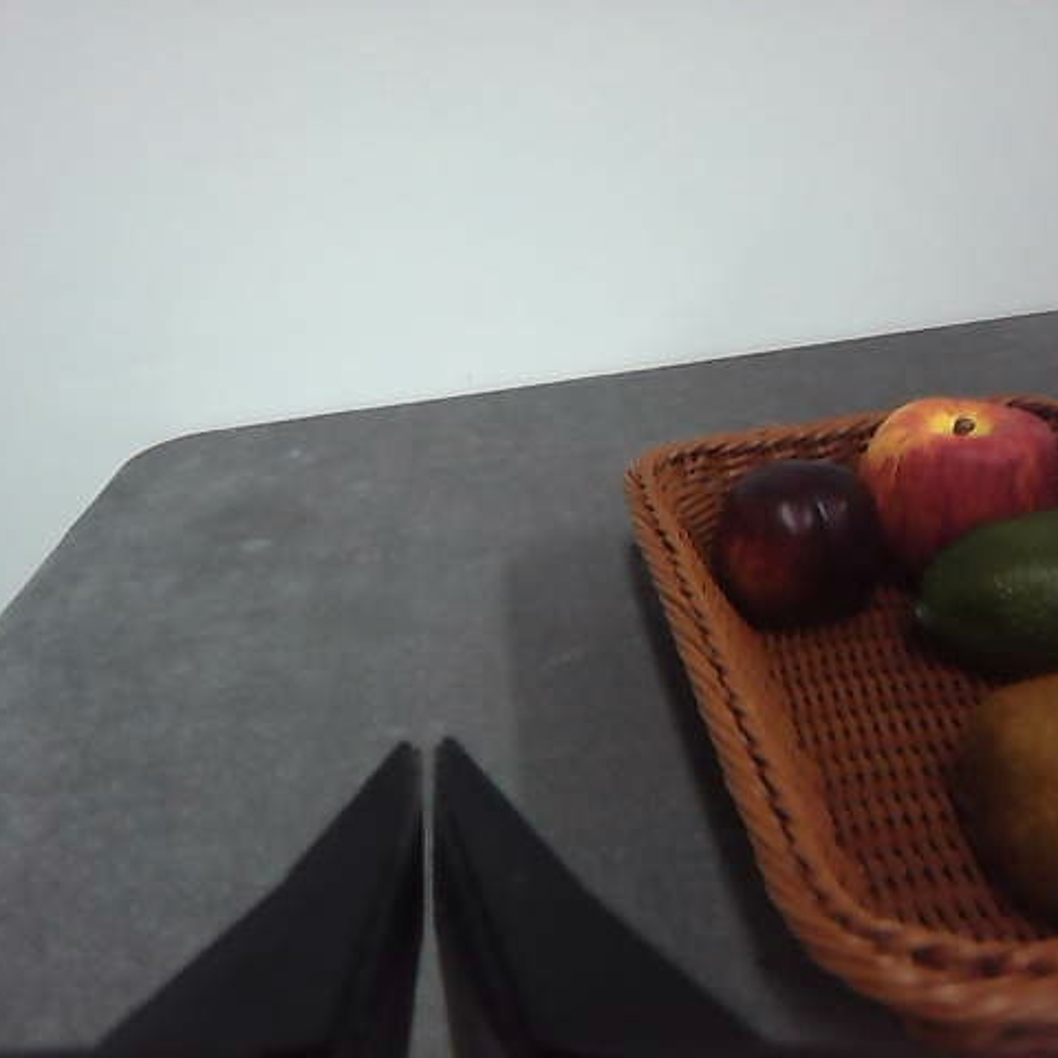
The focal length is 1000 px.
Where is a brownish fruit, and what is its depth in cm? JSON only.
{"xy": [1048, 796], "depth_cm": 25.0}
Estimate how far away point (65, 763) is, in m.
0.412
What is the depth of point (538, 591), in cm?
47.5
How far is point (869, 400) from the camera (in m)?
0.621
